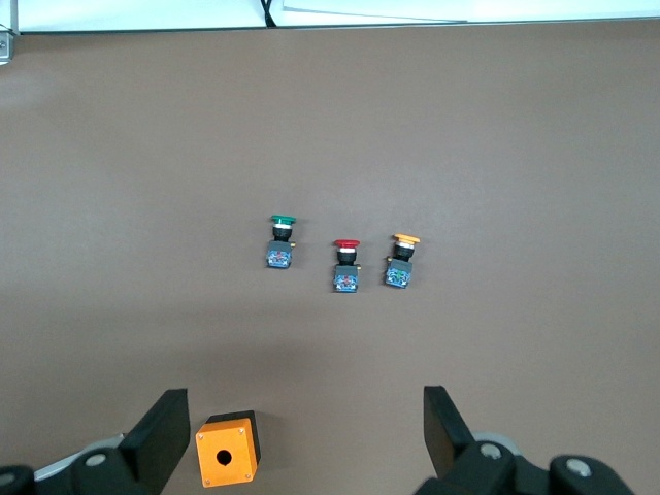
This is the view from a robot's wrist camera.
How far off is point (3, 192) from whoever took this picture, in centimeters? 63.6 cm
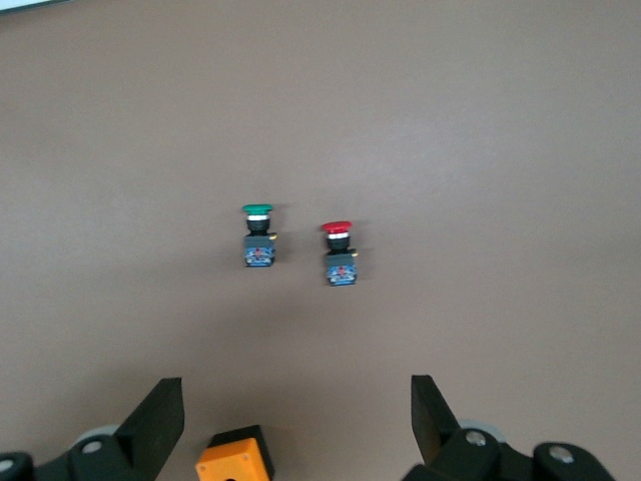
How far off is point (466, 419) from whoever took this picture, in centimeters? 52.2 cm
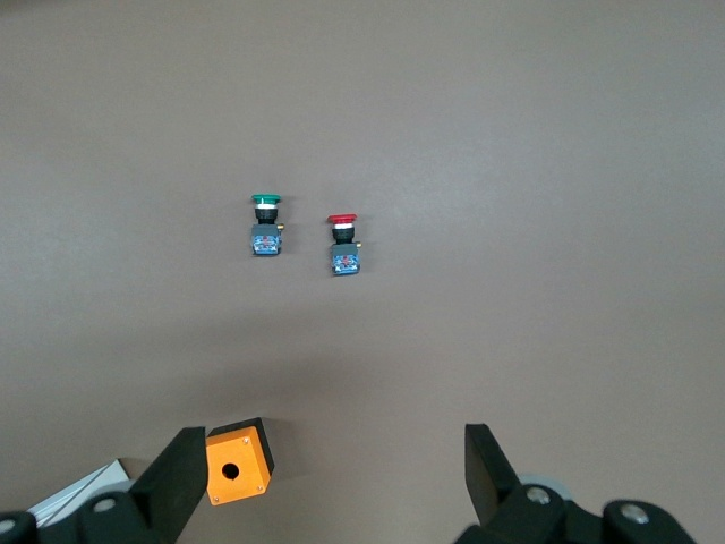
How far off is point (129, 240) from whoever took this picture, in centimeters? 59.8 cm
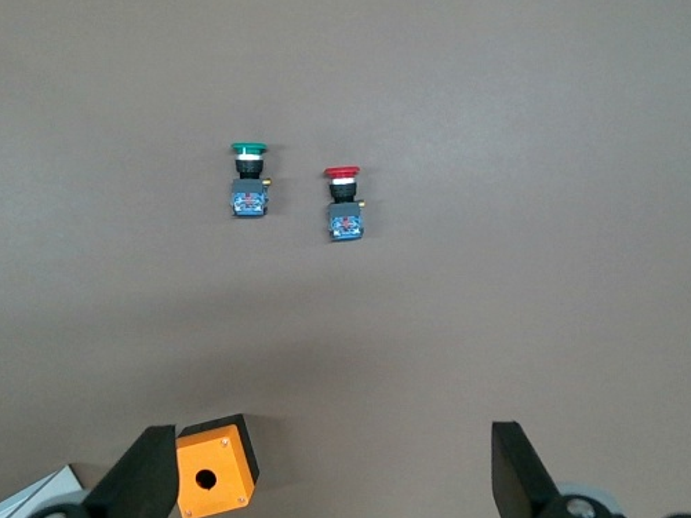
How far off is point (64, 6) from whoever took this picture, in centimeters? 58.6 cm
